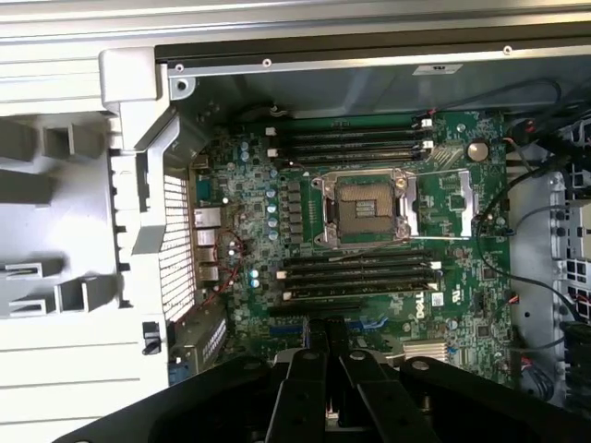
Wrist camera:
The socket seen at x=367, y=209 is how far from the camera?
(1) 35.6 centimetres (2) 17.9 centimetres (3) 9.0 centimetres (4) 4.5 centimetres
(1) 35.6 centimetres
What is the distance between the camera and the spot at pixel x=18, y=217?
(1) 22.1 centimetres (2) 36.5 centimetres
(2) 36.5 centimetres
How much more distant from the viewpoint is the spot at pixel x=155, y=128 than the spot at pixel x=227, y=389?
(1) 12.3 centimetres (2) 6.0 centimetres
(1) 12.3 centimetres
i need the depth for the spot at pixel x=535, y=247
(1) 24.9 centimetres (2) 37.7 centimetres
(2) 37.7 centimetres
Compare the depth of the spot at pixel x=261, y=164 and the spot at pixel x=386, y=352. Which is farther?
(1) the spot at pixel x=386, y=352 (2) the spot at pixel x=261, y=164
(2) the spot at pixel x=261, y=164
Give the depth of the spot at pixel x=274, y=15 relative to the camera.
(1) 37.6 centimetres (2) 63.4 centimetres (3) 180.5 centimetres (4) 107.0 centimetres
(1) 37.6 centimetres
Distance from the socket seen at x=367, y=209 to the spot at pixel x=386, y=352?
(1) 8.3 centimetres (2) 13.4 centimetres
(2) 13.4 centimetres
